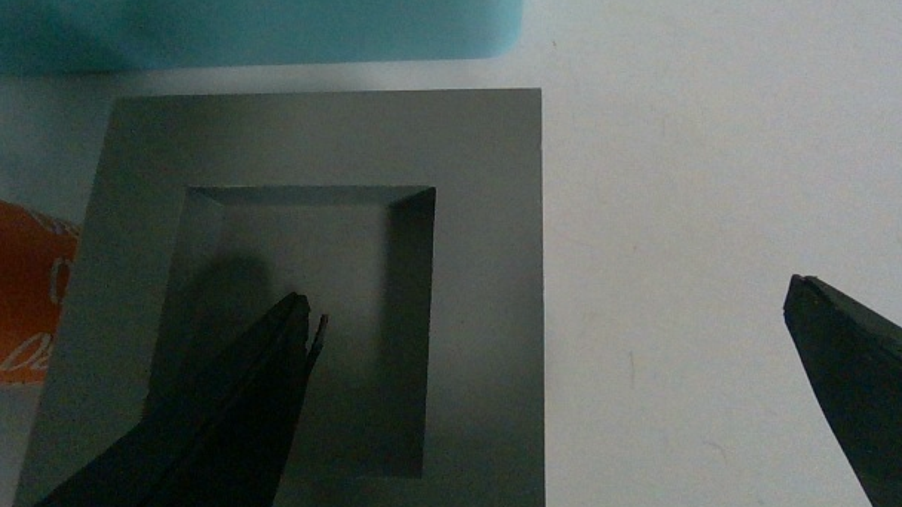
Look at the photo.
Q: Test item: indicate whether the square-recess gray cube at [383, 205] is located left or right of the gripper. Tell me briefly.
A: To grasp the square-recess gray cube at [383, 205], the jaws have to slide left.
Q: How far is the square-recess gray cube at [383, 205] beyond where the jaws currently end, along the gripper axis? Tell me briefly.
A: The axial distance from the jaws to the square-recess gray cube at [383, 205] is 2.9 cm.
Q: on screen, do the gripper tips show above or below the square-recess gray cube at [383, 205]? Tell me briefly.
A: The gripper tips appear below the square-recess gray cube at [383, 205] in the image.
